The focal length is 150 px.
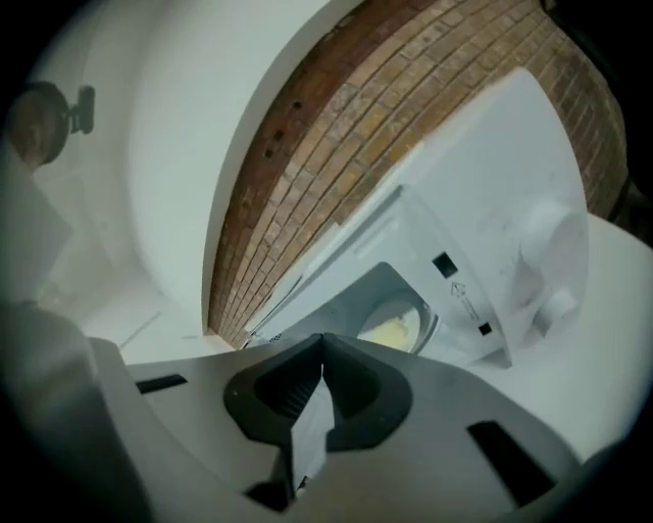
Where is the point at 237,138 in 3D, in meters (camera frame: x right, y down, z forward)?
(-0.279, -0.380, 0.367)

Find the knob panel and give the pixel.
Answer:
(551, 239)

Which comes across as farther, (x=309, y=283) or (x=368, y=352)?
(x=309, y=283)

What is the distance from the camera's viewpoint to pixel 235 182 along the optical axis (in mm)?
523

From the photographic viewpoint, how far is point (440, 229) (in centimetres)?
9.0

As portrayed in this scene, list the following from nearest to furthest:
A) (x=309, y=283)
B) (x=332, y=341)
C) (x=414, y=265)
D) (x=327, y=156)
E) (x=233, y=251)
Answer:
(x=332, y=341) < (x=414, y=265) < (x=309, y=283) < (x=327, y=156) < (x=233, y=251)

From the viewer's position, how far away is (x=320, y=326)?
0.396 metres

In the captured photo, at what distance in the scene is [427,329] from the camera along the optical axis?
0.708 ft

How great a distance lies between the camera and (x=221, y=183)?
462 mm

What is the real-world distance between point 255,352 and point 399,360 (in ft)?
0.244

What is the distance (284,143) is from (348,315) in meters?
0.611

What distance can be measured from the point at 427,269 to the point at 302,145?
0.530m

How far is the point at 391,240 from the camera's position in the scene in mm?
110

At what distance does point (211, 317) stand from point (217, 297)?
0.584 m

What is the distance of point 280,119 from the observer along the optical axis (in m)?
0.406

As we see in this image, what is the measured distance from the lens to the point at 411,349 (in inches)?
8.41

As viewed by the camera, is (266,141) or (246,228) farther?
(246,228)

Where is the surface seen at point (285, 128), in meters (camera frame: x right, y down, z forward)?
(-0.141, -0.448, 0.420)
